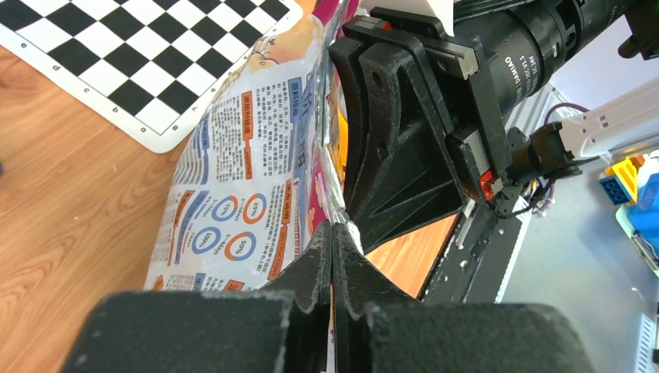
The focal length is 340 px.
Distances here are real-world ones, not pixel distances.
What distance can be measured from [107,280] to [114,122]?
17.9 cm

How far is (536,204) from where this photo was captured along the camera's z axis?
63.8 centimetres

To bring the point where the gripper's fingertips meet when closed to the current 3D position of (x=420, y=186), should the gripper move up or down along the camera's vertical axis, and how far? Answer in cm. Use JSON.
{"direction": "up", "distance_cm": 1.9}

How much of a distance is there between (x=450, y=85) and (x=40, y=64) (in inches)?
17.94

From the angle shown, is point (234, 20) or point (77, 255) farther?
point (234, 20)

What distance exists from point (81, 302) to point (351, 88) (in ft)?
1.155

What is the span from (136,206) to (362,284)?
14.73 inches

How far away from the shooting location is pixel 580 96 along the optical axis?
77.7 cm

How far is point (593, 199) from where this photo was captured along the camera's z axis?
72.7 cm

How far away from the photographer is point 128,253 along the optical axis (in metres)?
0.361

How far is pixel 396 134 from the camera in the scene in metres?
0.149

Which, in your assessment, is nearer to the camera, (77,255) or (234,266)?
(234,266)

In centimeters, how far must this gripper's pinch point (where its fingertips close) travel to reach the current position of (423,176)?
6.5

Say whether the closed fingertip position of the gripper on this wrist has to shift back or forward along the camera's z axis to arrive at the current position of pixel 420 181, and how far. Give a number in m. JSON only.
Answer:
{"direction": "forward", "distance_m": 0.034}

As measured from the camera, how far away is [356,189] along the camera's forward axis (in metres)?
0.182

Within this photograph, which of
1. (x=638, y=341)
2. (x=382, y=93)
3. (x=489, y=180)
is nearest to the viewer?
(x=382, y=93)

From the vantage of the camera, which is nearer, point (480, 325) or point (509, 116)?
point (480, 325)

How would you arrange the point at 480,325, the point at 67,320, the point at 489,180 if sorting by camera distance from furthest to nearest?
the point at 67,320 > the point at 489,180 > the point at 480,325

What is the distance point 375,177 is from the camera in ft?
0.546

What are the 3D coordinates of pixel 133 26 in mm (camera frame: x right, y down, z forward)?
(-261, -211, 429)

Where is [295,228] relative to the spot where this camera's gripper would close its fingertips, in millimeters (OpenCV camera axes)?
(-25, 8, 75)

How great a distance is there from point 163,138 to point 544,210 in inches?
26.21

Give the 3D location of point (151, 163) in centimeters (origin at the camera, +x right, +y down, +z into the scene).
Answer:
(-21.7, -3.1, 39.5)

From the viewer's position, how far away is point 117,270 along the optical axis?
0.354 m

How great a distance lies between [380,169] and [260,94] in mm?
141

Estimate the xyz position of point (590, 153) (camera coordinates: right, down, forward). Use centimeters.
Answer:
(36.7, -5.3, 48.1)

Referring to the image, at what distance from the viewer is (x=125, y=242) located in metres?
0.363
